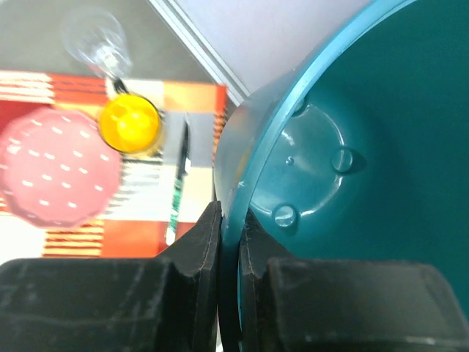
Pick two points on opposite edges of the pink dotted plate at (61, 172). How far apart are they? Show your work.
Physical size ≈ 18.9 cm
Opposite edges: (60, 111), (60, 226)
Size in pixels = 226 - 111 = 115 px
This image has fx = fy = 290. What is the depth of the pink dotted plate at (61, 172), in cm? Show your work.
Depth = focal length × physical size / size in pixels = 290 × 18.9 / 115 = 47.7 cm
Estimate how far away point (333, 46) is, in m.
0.087
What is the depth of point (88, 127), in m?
0.480
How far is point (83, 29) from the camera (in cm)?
45.1
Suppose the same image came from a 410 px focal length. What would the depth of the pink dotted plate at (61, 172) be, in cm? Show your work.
Depth = focal length × physical size / size in pixels = 410 × 18.9 / 115 = 67.4 cm
